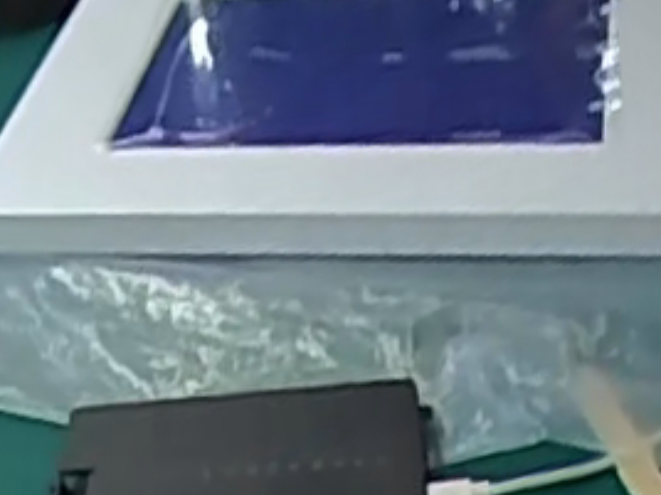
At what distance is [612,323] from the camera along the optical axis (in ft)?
1.81

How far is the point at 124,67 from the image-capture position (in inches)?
30.22

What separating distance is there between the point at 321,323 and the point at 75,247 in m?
0.12

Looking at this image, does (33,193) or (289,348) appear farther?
(33,193)

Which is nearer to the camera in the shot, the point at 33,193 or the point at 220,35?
the point at 33,193

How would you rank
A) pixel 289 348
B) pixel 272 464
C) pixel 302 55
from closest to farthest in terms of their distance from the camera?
pixel 272 464
pixel 289 348
pixel 302 55

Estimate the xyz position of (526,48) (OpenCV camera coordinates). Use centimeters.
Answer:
(8.3, -8.4, 69.8)

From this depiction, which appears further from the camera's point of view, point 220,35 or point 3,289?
point 220,35

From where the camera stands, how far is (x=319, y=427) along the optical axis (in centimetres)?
53.3

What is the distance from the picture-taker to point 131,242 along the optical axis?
629 millimetres

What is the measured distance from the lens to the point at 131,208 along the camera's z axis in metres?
0.64

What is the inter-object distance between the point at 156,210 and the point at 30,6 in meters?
0.24

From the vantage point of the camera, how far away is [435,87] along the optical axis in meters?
0.68

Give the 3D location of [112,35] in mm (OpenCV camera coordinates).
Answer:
(-102, -99, 775)

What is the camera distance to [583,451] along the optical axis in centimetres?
50.8

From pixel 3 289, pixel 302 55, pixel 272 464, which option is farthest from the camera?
pixel 302 55

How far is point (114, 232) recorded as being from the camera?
631mm

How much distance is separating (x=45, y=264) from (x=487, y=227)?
0.17 m

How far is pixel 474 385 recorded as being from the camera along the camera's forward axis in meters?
0.54

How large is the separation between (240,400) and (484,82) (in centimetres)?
21.0

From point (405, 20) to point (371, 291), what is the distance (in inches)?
7.58

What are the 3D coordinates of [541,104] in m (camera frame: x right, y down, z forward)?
(0.086, -0.058, 0.672)

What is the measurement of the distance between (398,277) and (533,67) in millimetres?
145
